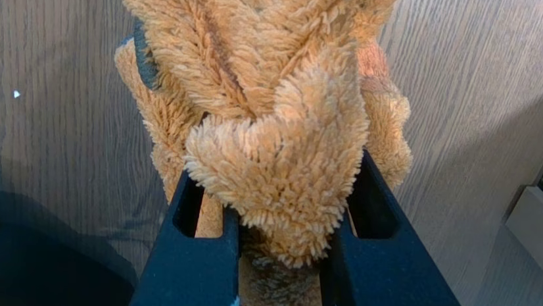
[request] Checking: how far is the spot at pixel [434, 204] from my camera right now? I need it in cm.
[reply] ~53.6cm
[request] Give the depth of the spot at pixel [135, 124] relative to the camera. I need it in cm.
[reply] ~45.0cm
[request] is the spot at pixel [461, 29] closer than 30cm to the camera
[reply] no
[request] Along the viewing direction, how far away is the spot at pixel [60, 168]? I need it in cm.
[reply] ~47.2cm
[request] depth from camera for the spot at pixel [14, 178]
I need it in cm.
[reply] ~47.5cm
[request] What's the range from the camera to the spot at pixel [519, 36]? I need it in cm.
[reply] ~44.4cm
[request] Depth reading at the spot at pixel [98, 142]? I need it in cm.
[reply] ~45.9cm
